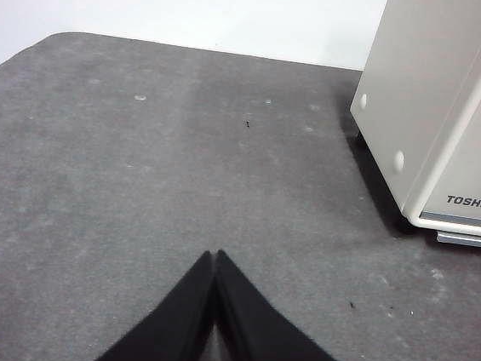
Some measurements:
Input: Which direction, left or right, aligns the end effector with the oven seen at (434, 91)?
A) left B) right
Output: B)
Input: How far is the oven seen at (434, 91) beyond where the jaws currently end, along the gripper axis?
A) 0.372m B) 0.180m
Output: B)
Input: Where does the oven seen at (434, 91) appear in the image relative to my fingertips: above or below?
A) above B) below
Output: A)
